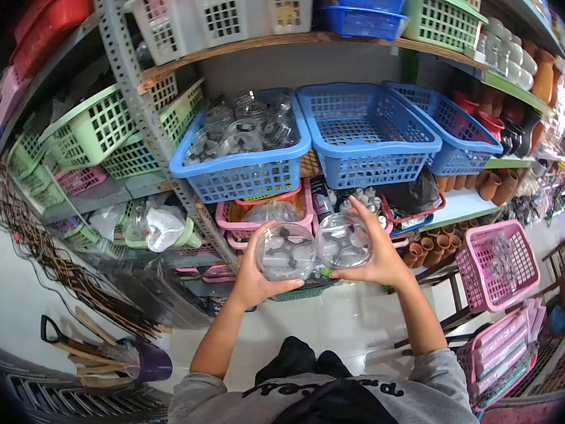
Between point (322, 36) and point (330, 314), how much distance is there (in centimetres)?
140.8

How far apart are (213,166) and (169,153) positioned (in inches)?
5.14

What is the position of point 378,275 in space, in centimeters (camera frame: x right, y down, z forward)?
(14.1, 9.4, 28.8)

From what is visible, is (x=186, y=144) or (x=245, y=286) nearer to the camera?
(x=245, y=286)

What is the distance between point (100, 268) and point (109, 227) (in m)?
0.499

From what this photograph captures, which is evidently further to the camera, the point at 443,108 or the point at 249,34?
the point at 443,108

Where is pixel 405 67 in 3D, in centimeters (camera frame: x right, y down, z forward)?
(49.7, -58.9, 62.8)

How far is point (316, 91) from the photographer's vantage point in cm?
65.3

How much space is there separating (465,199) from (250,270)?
122.6cm

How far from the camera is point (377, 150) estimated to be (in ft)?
1.271

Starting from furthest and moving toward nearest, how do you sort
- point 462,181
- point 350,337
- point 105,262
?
1. point 350,337
2. point 462,181
3. point 105,262

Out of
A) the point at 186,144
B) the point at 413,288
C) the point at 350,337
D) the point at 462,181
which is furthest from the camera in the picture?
the point at 350,337

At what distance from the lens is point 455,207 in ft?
2.866

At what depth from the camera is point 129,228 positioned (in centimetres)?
64.1

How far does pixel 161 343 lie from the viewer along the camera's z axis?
117.1 centimetres

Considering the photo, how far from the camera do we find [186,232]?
61.0 cm

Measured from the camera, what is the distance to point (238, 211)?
0.766 m

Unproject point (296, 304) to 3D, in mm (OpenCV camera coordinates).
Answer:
(87, 611, 1341)

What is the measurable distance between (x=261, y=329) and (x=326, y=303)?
1.513 ft

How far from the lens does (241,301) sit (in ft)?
1.007

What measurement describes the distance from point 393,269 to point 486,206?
3.873 feet

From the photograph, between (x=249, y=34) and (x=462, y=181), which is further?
(x=462, y=181)

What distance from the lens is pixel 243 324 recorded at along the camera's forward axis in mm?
1280
